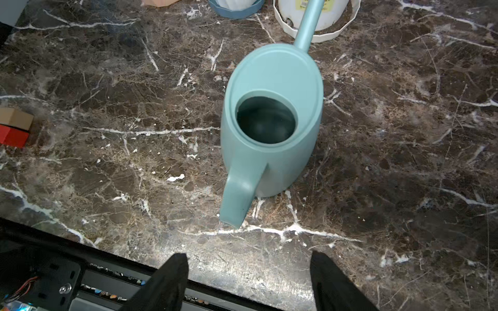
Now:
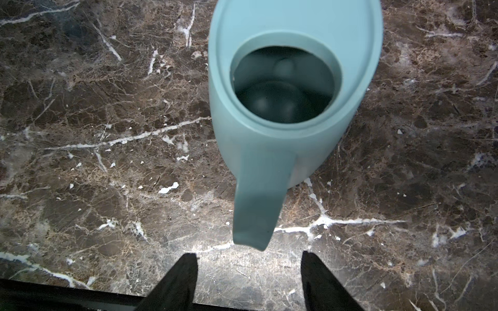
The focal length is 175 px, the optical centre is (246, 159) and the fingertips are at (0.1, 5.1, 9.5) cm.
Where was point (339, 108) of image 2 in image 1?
[295, 138]
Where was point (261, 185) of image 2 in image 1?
[240, 180]
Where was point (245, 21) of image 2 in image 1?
[251, 81]
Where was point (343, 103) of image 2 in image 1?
[297, 136]
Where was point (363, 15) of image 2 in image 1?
[316, 90]
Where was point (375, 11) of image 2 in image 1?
[320, 88]
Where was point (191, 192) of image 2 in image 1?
[193, 184]
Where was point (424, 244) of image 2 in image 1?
[374, 263]
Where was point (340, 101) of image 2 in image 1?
[295, 134]
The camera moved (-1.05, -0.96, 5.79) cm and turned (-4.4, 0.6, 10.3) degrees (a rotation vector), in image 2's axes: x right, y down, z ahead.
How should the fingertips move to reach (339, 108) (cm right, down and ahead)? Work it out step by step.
Match in image 1: (295, 138)
Lens distortion: small
Corrected for the turn = (295, 138) rotated by (4.4, -0.6, -10.3) degrees = (288, 116)
Parallax in x = 288 - 339 = -51 px
Pixels from centre = 288 - 246 = 42 px
Depth = (focal length * move right - pixels from centre * move ahead) / parallax = (175 * (-1.05) - 42 * 5.79) / (-51) = (-183.75 - 243.18) / (-51) = -426.93 / (-51) = 8.4 cm
Right of the camera = (x - centre x) * depth / focal length = (339 - 246) * 8.4 / 175 = 4.5 cm
Down from the camera = (y - centre y) * depth / focal length = (108 - 159) * 8.4 / 175 = -2.4 cm
Offset = (right, down, depth) - fingertips = (4.5, -2.4, 8.4) - (0.1, 5.1, 9.5) = (4.4, -7.5, -1.1) cm
Between the fingers? no
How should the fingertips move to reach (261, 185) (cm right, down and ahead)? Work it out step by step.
Match in image 1: (240, 180)
Lens distortion: small
Corrected for the turn = (240, 180) rotated by (4.4, -0.6, -10.3) degrees = (241, 167)
Parallax in x = 241 - 261 = -20 px
Pixels from centre = 241 - 246 = -5 px
Depth = (focal length * move right - pixels from centre * move ahead) / parallax = (175 * (-1.05) - (-5) * 5.79) / (-20) = (-183.75 - (-28.95)) / (-20) = -154.8 / (-20) = 7.7 cm
Right of the camera = (x - centre x) * depth / focal length = (261 - 246) * 7.7 / 175 = 0.7 cm
Down from the camera = (y - centre y) * depth / focal length = (185 - 159) * 7.7 / 175 = 1.1 cm
Offset = (right, down, depth) - fingertips = (0.7, 1.1, 7.7) - (0.1, 5.1, 9.5) = (0.6, -4.0, -1.8) cm
Between the fingers? no
